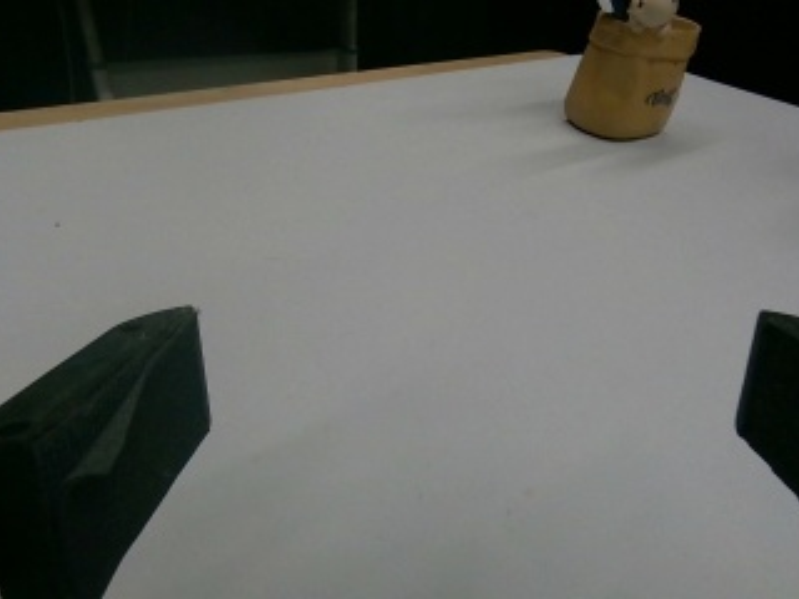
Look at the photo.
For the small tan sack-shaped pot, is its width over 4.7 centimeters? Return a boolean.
true
